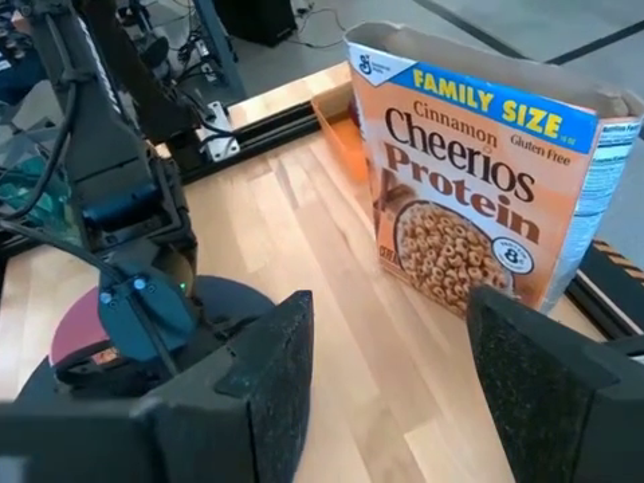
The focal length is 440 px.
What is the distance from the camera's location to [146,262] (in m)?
0.314

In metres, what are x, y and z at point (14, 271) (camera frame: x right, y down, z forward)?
(-0.507, 0.050, 0.735)

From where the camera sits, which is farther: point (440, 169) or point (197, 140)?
point (197, 140)

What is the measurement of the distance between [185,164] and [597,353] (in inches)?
30.28

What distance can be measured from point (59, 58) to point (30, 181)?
0.327 m

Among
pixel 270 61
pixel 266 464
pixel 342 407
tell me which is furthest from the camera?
pixel 270 61

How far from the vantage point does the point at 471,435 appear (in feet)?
1.390

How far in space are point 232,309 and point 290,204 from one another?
7.78 inches

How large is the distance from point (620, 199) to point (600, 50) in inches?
41.38

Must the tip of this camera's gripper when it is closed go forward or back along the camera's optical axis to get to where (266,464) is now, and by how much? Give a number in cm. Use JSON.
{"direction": "back", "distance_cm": 4.0}

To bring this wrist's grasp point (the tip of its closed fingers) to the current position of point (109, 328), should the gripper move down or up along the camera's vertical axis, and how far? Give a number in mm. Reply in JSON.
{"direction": "down", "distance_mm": 42}

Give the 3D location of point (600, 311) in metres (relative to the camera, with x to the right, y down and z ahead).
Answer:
(0.302, 0.076, 0.457)

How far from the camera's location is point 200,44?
243.1 centimetres

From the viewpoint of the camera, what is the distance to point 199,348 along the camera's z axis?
0.374 meters

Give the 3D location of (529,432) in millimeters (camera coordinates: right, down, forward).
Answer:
(37, 34, 75)

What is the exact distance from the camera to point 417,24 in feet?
8.760

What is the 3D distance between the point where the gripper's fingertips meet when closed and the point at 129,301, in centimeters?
24.5

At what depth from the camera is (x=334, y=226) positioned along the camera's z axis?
0.641 metres

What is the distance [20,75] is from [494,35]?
7.888 ft

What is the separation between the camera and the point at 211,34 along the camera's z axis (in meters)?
1.911

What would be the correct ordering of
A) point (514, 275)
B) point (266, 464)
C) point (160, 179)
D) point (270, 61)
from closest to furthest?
point (266, 464) < point (160, 179) < point (514, 275) < point (270, 61)

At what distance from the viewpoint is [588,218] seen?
29.9 centimetres

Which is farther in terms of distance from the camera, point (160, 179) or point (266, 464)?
point (160, 179)

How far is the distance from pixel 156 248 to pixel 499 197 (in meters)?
0.275

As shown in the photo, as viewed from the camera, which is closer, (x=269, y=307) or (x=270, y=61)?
(x=269, y=307)

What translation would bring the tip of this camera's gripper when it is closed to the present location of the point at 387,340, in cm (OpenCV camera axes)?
(6.1, 9.7, 40.0)

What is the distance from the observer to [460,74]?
0.953 feet
